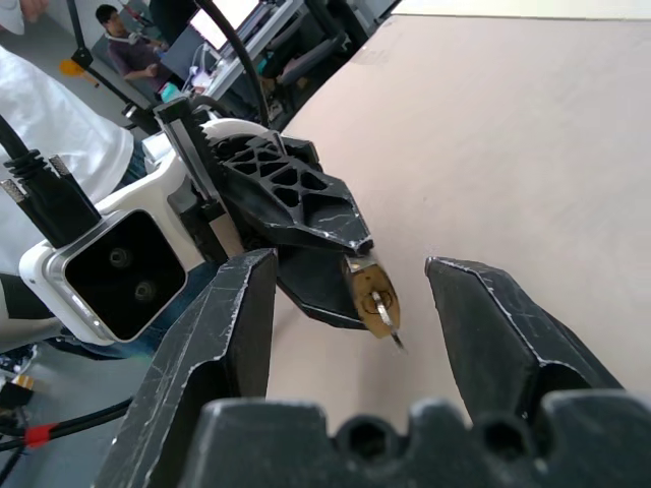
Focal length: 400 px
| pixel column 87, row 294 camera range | 13 cm |
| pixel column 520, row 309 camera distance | 7 cm |
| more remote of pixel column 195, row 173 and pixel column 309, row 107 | pixel column 309, row 107 |
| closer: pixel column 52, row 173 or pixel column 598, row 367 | pixel column 598, row 367 |
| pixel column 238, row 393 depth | 6 cm |
